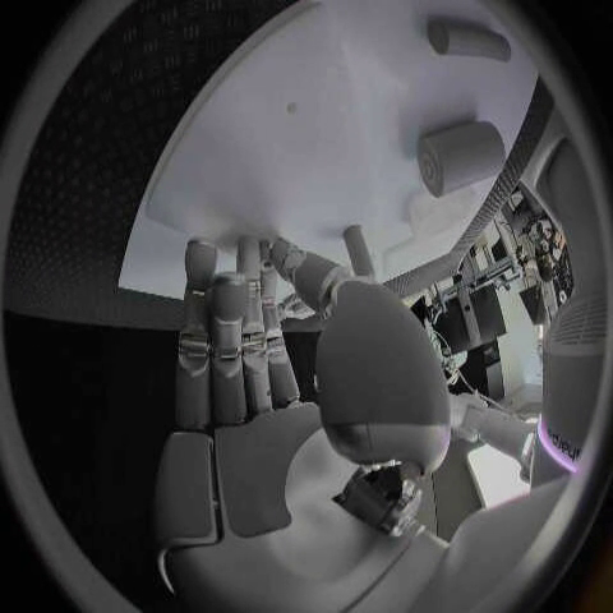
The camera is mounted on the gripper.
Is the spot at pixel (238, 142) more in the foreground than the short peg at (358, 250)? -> yes
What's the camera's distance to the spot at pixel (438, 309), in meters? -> approximately 0.990 m
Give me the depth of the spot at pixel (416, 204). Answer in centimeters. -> approximately 13.7 cm
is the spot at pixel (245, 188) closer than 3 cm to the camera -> no
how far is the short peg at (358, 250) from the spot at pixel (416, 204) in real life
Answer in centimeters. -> approximately 8.6 cm
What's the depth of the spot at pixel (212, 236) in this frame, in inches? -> approximately 4.2 in
